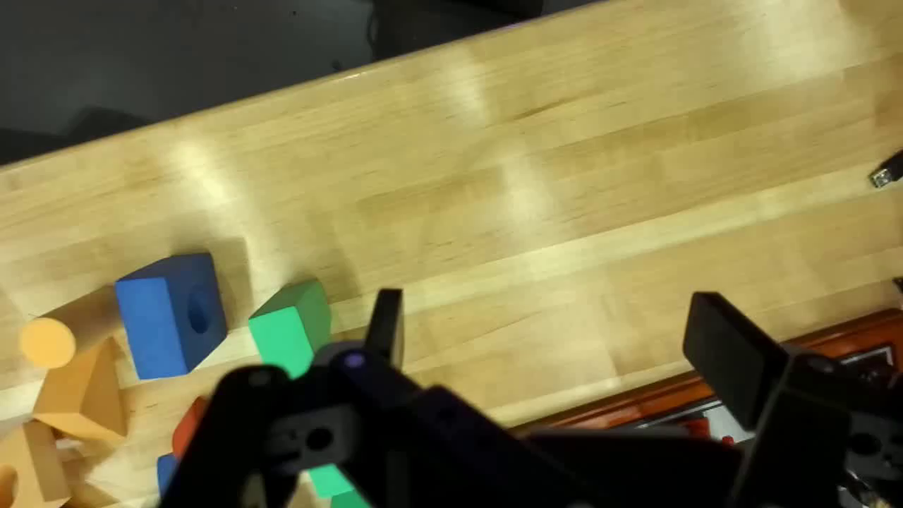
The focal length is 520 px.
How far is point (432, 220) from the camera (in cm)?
42.7
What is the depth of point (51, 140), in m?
1.395
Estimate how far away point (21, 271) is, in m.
0.424
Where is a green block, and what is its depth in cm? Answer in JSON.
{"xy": [283, 337], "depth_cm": 36.2}
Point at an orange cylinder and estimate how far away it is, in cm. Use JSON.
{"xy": [48, 343], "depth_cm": 36.1}
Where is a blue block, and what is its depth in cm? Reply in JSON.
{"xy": [162, 315], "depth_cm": 35.8}
